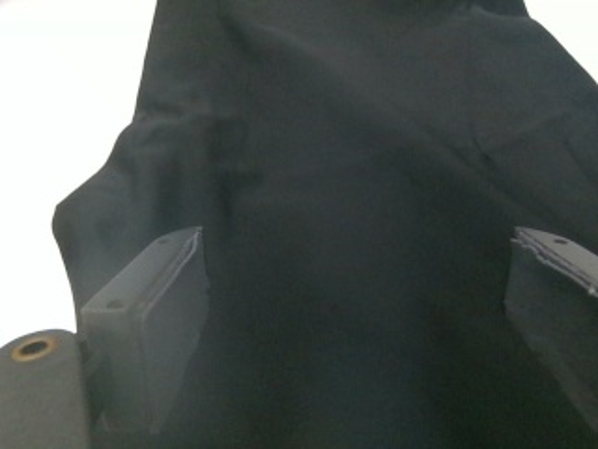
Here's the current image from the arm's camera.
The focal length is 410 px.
| farther from viewpoint the spot at (85, 86) vs the spot at (535, 322) | the spot at (85, 86) |
| farther from viewpoint the spot at (42, 124) vs the spot at (116, 352) | the spot at (42, 124) |
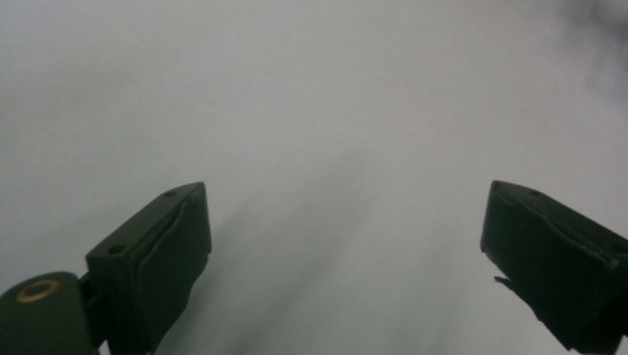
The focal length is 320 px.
| farther from viewpoint the spot at (145, 105) vs the spot at (562, 311) | the spot at (145, 105) |
| farther from viewpoint the spot at (54, 172) vs the spot at (596, 120) | the spot at (596, 120) |
